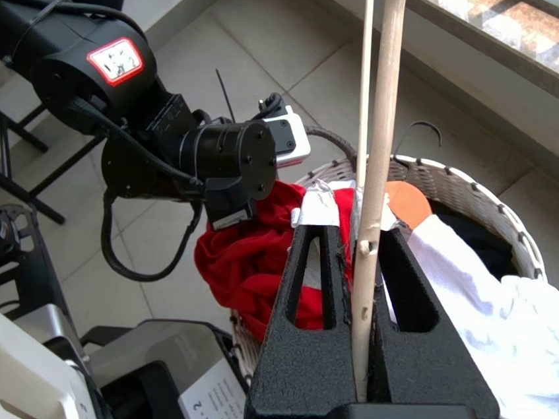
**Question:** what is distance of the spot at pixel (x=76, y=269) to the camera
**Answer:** approximately 1250 millimetres

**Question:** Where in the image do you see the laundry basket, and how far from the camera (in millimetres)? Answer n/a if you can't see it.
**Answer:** (x=477, y=201), 480 millimetres

